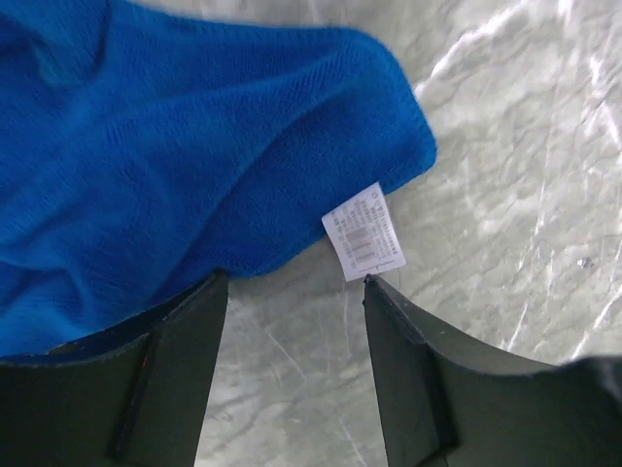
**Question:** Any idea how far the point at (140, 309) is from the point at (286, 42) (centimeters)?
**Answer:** I'd say 10.8cm.

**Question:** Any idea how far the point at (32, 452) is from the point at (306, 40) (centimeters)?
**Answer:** I'd say 12.6cm.

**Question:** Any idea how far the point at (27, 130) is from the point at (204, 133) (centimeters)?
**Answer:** I'd say 5.6cm.

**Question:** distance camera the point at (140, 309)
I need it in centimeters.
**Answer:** It's about 14.1cm away.

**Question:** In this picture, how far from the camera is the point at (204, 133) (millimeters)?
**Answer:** Maybe 126mm.

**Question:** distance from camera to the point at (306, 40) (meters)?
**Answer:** Somewhere near 0.126m.

